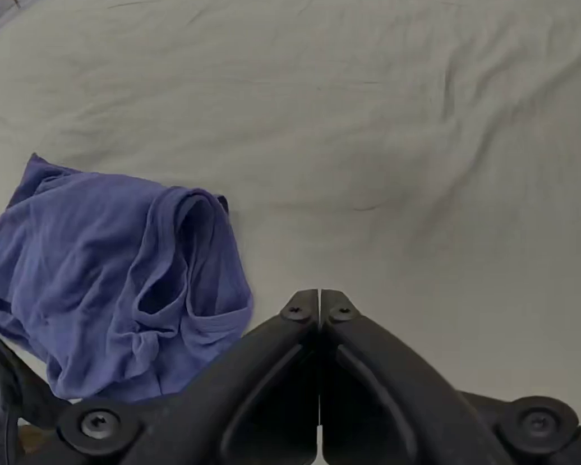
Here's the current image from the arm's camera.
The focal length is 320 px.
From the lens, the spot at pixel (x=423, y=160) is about 26.2 centimeters away.
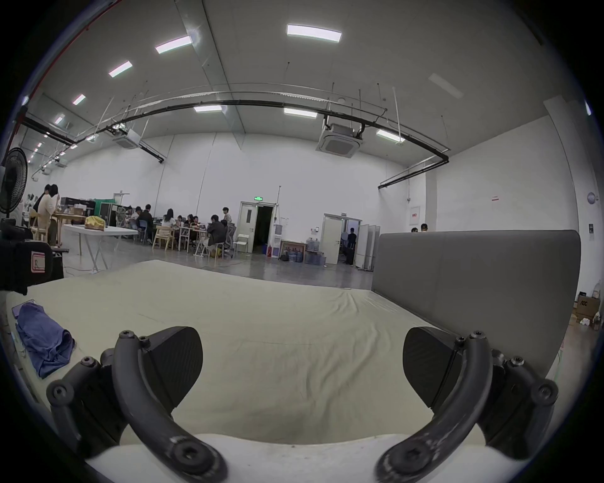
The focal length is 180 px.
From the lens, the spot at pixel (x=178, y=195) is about 664.6 centimeters away.
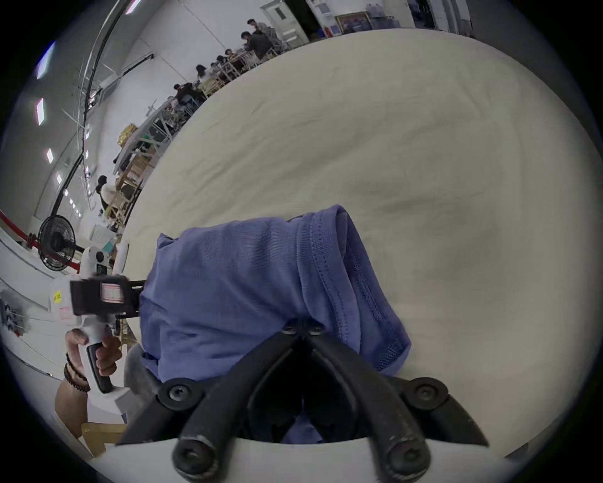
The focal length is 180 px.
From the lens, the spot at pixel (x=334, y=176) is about 14.7 centimeters away.
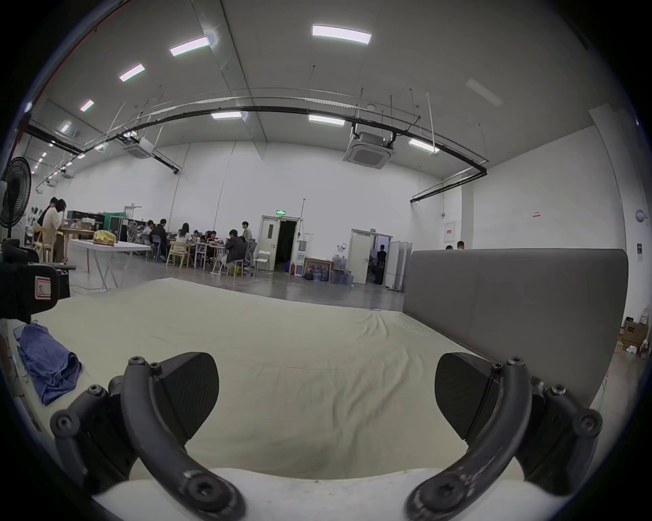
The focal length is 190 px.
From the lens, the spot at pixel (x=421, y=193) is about 764.5 centimeters away.
